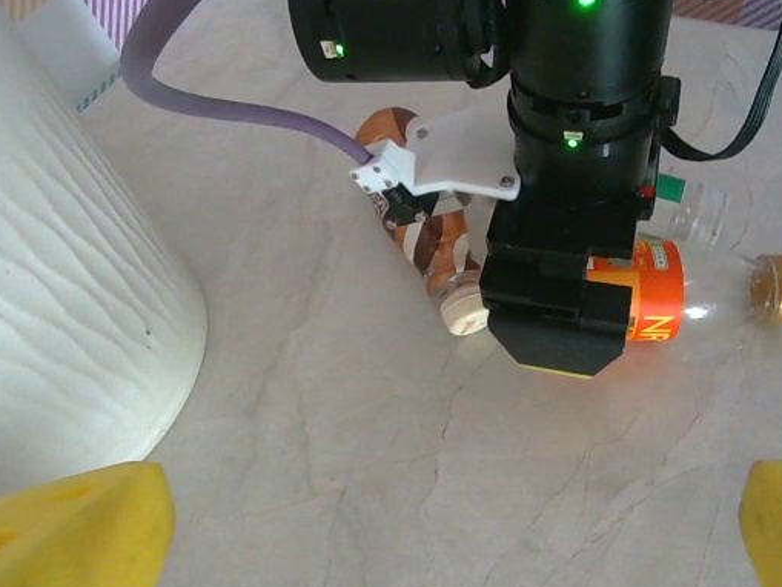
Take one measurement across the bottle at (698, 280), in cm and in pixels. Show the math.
Physical size: about 5.8 cm
Opposite edges: (697, 339), (700, 245)
Size in pixels = sqrt((700 - 697)^2 + (339 - 245)^2) = 94 px
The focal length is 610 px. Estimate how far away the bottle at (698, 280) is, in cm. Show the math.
Depth = focal length * physical size / size in pixels = 610 * 5.8 / 94 = 37.6 cm
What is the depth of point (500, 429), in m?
0.348
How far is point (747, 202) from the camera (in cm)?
41.6
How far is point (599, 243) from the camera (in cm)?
24.4
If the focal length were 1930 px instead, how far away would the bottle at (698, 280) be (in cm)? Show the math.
Depth = focal length * physical size / size in pixels = 1930 * 5.8 / 94 = 119.1 cm
